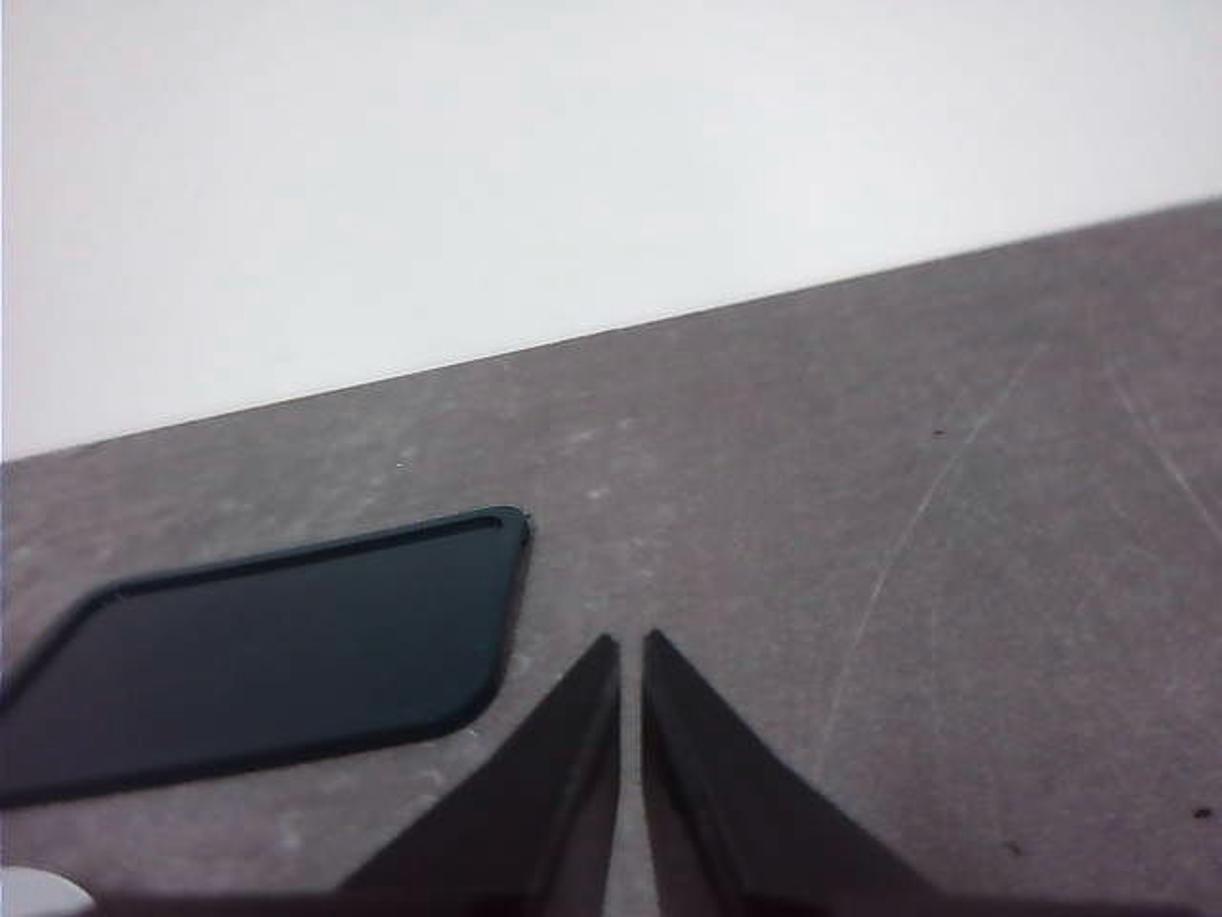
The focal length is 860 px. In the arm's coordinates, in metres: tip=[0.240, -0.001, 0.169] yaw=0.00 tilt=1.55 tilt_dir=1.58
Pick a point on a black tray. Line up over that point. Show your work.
Black tray: at (270, 660)
Spot straight below the gripper: below the image
Offset right in the image ≈ -0.208 m
Offset up in the image ≈ 0.235 m
Image right, in the arm's axes = (cos(yaw), sin(yaw)) = (cos(0.00), sin(0.00)) = (1.000, 0.000)
Image up, in the arm's axes = (-sin(yaw), cos(yaw)) = (0.000, 1.000)
Move = offset right · image right + offset up · image up = -0.208 · (1.000, 0.000) + 0.235 · (0.000, 1.000) = (-0.208, 0.235) m
Target = tip + move = (0.240, -0.001) + (-0.208, 0.235) = (0.032, 0.234) m
Length of the move = √((-0.208)² + 0.235²) = 0.314 m
Lined up before the move (within 0.02 m)? 0.314 ≥ 0.02, so no
